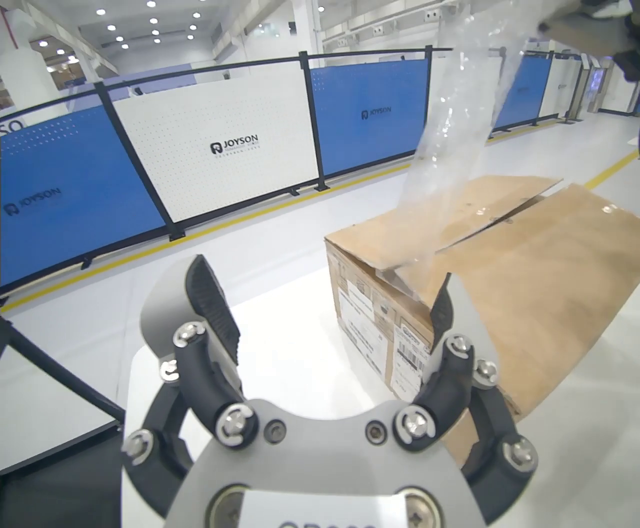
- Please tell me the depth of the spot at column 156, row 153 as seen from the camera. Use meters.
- Close to 1.793 m.
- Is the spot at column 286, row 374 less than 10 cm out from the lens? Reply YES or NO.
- NO
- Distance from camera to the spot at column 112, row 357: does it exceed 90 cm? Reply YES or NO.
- YES
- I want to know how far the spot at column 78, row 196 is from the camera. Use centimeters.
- It's 166.3 cm away.
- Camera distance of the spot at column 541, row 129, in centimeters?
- 361.4 cm.
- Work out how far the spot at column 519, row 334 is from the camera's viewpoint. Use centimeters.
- Looks like 15.7 cm.
